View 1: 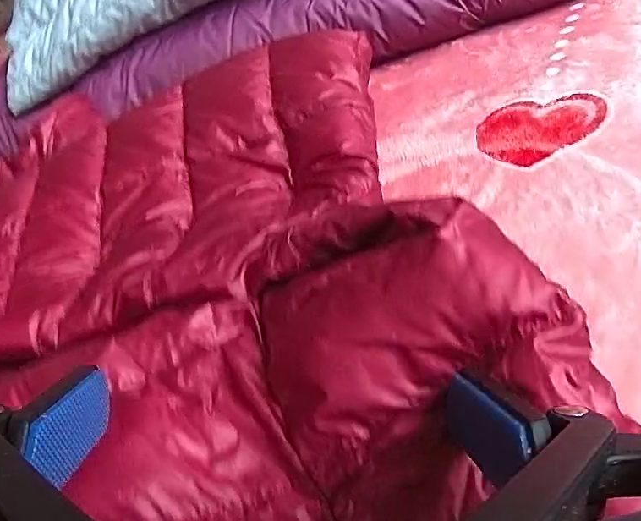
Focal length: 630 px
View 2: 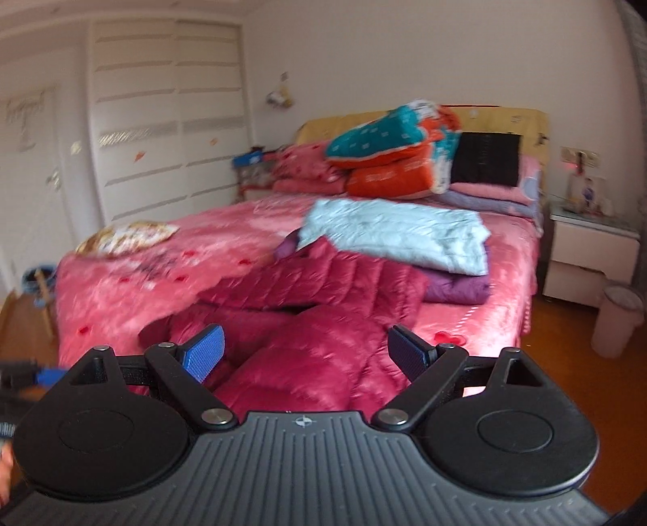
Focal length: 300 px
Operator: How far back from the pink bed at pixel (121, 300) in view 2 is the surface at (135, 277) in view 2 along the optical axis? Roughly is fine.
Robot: 14 cm
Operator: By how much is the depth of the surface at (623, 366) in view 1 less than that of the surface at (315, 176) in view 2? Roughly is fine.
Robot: 154 cm
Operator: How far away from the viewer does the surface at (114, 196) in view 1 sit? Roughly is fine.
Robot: 31 cm
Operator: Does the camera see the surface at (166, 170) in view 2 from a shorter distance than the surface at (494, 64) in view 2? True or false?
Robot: false
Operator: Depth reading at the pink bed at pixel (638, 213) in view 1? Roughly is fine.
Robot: 23 cm
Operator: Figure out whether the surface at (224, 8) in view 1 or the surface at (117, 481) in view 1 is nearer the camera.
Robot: the surface at (117, 481) in view 1
